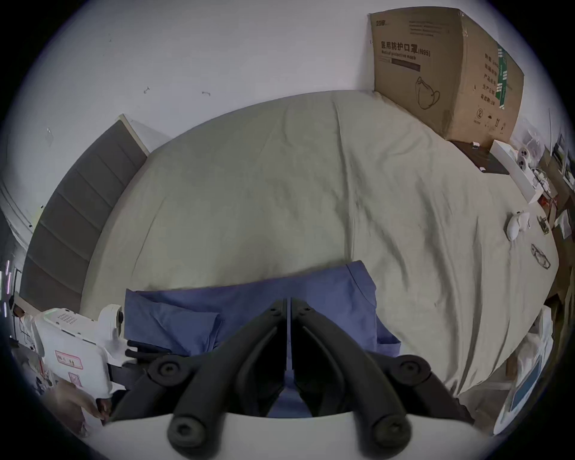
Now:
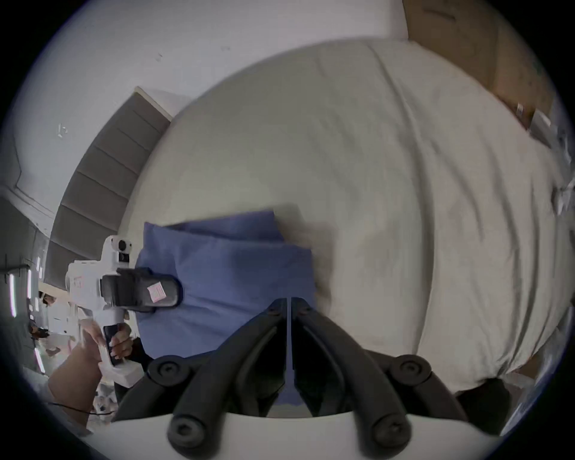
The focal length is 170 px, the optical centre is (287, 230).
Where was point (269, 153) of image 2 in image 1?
[228, 218]
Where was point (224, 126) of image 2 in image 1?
[194, 181]
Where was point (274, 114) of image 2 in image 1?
[236, 178]
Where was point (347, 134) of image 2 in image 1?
[292, 205]
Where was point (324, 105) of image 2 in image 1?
[278, 173]
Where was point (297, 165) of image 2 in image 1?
[248, 233]
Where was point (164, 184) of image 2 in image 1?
[137, 226]
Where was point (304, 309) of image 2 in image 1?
on the gripper
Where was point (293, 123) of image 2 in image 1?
[250, 190]
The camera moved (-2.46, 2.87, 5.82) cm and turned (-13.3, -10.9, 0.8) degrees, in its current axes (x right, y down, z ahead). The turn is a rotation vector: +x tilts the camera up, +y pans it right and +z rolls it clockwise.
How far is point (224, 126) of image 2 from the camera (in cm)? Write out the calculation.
In image 1: (194, 181)
Lens distortion: too large to triangulate
Estimated depth ≈ 35.5 cm
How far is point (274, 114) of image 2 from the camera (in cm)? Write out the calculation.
In image 1: (236, 178)
Lens distortion: too large to triangulate
Estimated depth ≈ 29.0 cm
